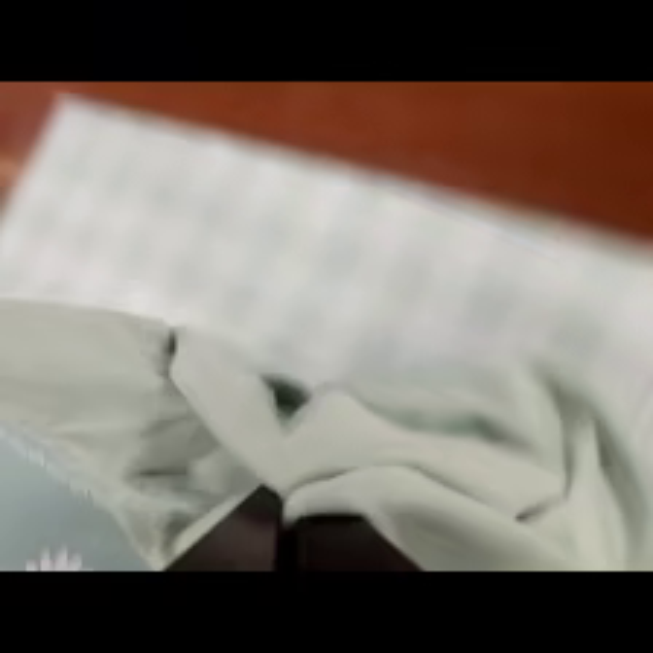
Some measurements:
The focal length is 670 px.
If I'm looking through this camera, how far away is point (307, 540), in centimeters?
About 15.9 centimeters.
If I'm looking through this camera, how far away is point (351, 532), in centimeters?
About 15.0 centimeters.
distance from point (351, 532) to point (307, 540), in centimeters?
approx 1.4 centimeters
